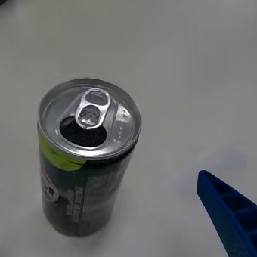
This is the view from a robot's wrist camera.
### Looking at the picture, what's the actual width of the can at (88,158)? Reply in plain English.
A gripper closing on the can at (88,158) needs an opening of about 48 millimetres.

